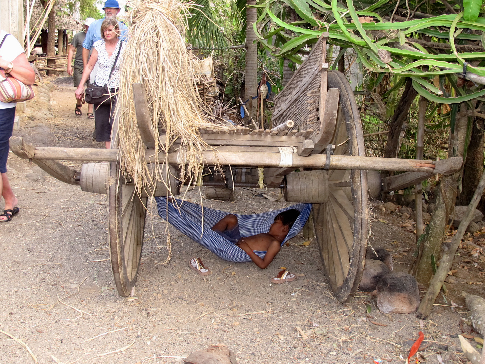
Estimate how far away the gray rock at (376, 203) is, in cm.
515.2
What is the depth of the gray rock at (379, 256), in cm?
325.4
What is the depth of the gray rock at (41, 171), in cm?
530.9
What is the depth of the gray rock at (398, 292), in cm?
267.6
